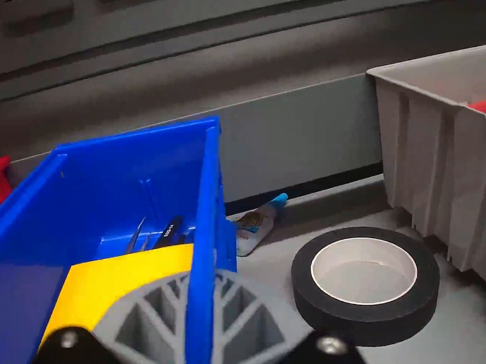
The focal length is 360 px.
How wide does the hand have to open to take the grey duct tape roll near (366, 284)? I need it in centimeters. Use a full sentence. The true width of the grey duct tape roll near (366, 284) is 10.4 cm.
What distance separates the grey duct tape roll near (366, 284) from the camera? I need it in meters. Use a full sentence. In this image, the depth of the grey duct tape roll near (366, 284) is roughly 0.281 m.
